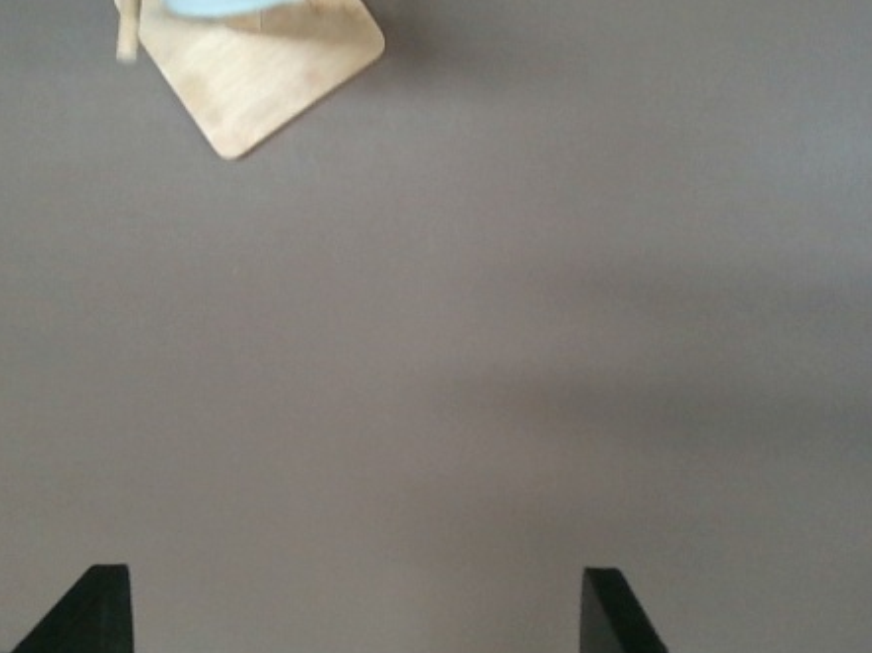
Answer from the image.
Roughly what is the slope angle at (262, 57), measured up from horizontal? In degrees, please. 1°
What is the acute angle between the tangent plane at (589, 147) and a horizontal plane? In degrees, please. 0°
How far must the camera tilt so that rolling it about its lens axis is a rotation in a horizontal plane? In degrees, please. 10°
